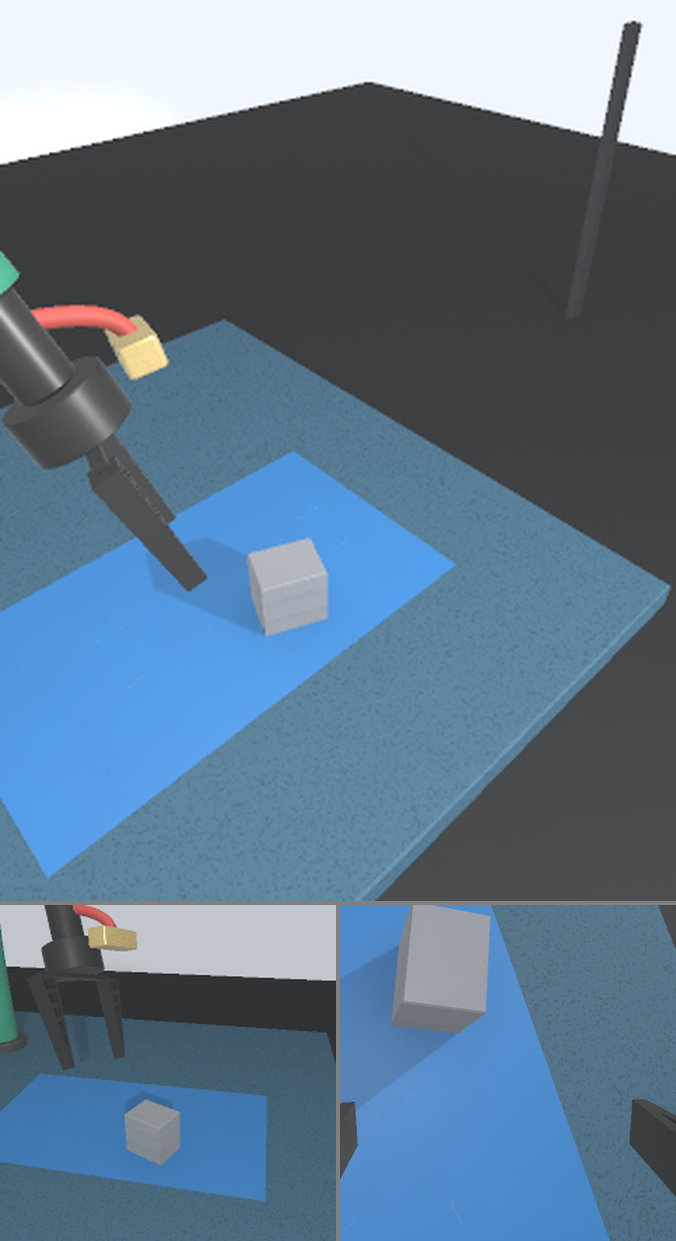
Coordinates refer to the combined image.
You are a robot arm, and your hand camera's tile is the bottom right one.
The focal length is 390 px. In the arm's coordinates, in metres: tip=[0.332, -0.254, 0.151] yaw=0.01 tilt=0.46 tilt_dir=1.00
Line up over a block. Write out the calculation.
Block: at (441, 969)
Where the gripper would land: (432, 1116)
Offset right in the image: about -0.006 m (measured in the arm's xy plane; from this camera angle, the point appears right of the landing spot)
Offset up in the image: about 0.078 m
Image right, in the arm's axes = (cos(yaw), sin(yaw)) = (cos(0.01), sin(0.01)) = (1.000, 0.010)
Image up, in the arm's axes = (-sin(yaw), cos(yaw)) = (-0.010, 1.000)
Move = offset right * image right + offset up * image up = -0.006 * (1.000, 0.010) + 0.078 * (-0.010, 1.000) = (-0.007, 0.078) m
New position = tip + move = (0.332, -0.254) + (-0.007, 0.078) = (0.325, -0.176) m
Distance to move = sqrt((-0.007)^2 + 0.078^2) = 0.078 m
Lined up before moving (within 0.02 m)? 0.078 >= 0.02, so no
